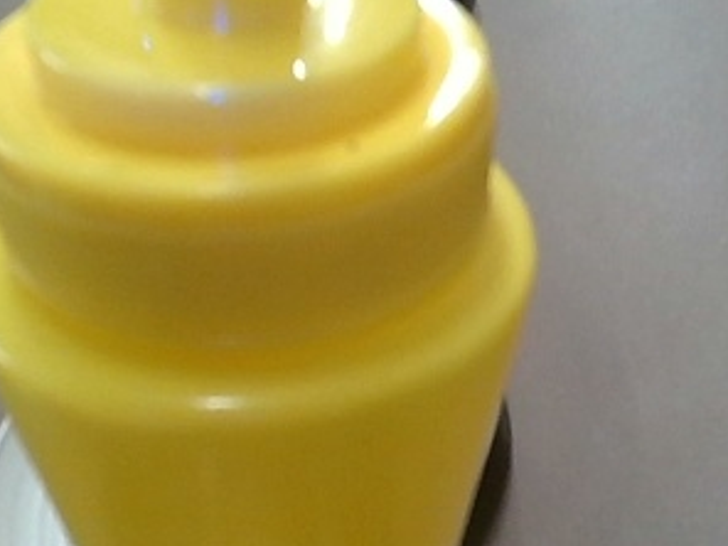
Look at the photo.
How far back from the lens is the surface at column 657, row 62 (mm)? Digits only.
=> 430
Quick one: depth of the surface at column 407, row 397 (mm)? Digits only.
=> 68
Is it more than 30 millimeters from the camera to the surface at column 296, row 470?
=> yes
In this picture, how far from the camera is the surface at column 30, row 92 (mm)? Digits only.
=> 65
